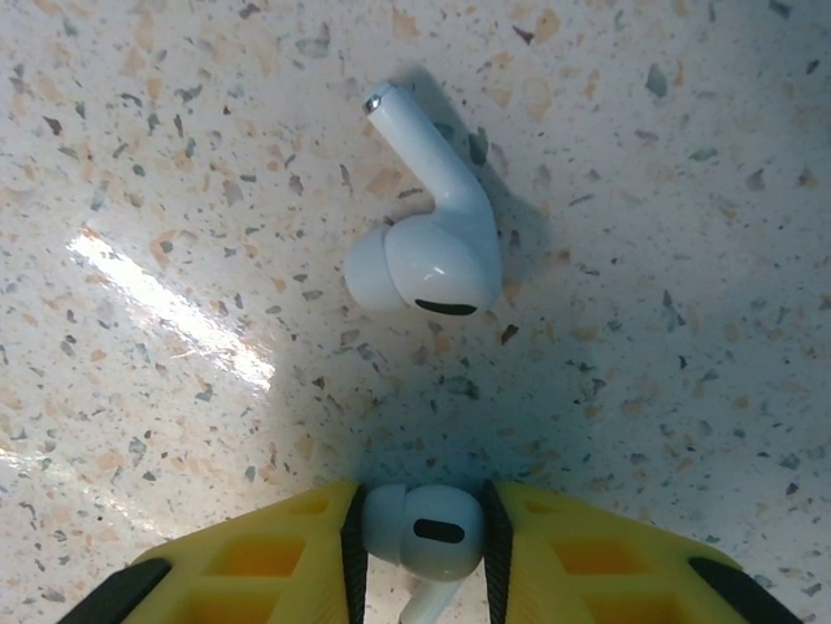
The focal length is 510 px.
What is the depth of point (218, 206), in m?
0.078
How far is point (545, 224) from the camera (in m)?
0.078
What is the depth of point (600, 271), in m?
0.080
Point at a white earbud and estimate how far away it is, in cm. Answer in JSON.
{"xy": [420, 527], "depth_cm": 8.3}
